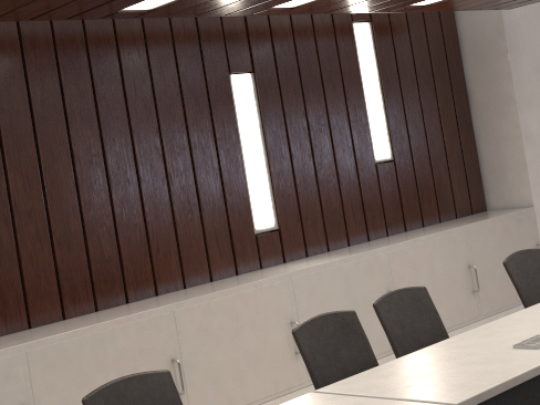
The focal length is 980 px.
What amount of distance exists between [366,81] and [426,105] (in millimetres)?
703

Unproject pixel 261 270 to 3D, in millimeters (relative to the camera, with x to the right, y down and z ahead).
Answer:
(-57, 436, 6368)

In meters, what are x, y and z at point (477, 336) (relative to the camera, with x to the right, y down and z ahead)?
(0.80, 0.52, 3.93)

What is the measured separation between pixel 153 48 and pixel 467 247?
2852 millimetres

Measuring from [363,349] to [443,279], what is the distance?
10.3 feet

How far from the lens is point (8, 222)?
16.9ft

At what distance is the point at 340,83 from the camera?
715 cm

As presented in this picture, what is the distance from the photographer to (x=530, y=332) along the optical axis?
3.87m

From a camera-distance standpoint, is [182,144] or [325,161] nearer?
[182,144]

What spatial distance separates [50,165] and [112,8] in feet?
3.41

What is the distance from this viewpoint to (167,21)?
6.05 m

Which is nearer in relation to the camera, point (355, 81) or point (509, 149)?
point (355, 81)

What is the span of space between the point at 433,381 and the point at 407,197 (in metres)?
4.32

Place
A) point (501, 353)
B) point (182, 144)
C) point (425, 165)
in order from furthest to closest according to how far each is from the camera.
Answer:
1. point (425, 165)
2. point (182, 144)
3. point (501, 353)

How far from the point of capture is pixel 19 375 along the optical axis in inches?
184

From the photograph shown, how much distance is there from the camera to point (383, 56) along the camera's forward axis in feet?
24.7

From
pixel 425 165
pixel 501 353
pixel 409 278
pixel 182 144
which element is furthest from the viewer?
pixel 425 165

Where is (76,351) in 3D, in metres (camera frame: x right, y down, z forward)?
(-0.97, 0.75, 4.92)

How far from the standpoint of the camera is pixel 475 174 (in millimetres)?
8220

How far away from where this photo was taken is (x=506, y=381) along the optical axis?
321 centimetres

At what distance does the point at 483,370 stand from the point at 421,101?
4.65 m

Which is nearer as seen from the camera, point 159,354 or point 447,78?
point 159,354

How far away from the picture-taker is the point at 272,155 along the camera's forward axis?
6601 mm
